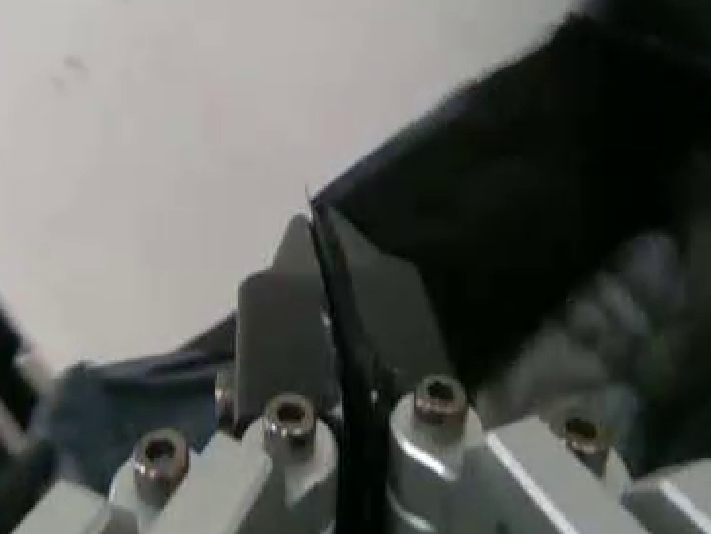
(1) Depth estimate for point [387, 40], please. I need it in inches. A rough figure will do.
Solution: Approx. 16 in.
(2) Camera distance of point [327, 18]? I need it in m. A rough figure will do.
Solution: Approx. 0.41 m.
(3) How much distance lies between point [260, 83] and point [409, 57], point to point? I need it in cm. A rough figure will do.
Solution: Approx. 11 cm.
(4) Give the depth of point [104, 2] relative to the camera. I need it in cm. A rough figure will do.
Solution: Approx. 46 cm.
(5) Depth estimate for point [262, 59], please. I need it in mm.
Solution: Approx. 441 mm.
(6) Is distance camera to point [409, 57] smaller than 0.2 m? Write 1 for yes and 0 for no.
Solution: 0
